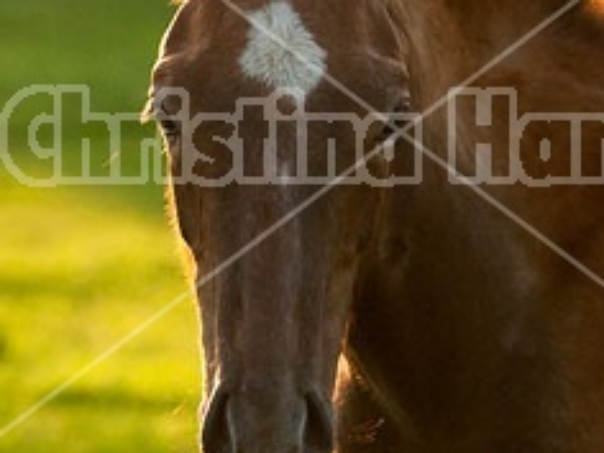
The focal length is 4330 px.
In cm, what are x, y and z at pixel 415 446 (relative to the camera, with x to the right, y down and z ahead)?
(21, 41, 804)

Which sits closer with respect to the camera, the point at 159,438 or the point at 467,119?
the point at 467,119

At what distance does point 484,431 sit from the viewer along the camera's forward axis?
787 centimetres

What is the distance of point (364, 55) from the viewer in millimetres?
7116

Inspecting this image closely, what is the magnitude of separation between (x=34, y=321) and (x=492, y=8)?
38.3ft

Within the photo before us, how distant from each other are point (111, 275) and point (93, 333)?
2493 millimetres

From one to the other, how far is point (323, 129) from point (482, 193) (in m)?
0.90

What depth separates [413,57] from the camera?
24.8 ft

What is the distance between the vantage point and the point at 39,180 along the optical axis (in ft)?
88.9

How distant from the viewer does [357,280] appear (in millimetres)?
7628

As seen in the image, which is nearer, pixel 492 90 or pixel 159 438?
pixel 492 90

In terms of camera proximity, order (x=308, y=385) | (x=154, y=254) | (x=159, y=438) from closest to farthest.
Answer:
(x=308, y=385)
(x=159, y=438)
(x=154, y=254)

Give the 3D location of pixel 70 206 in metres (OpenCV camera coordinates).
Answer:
(-1.39, -0.12, 26.13)

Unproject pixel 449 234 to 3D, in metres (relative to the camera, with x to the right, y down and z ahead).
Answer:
(0.26, 0.01, 7.78)

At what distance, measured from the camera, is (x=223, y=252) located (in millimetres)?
7046

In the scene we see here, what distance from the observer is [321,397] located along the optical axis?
692 cm

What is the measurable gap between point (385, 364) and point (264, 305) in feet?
3.55

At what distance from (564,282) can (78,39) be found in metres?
30.6

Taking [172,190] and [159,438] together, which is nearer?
[172,190]

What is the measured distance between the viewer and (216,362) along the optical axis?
23.0ft

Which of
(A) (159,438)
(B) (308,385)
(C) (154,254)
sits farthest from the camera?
(C) (154,254)

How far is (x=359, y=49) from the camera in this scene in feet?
23.4

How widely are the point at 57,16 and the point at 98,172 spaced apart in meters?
13.5
